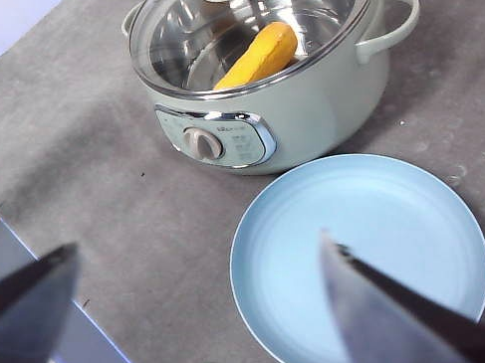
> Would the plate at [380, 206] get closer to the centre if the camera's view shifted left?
No
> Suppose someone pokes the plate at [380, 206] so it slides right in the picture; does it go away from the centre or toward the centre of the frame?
Away from the centre
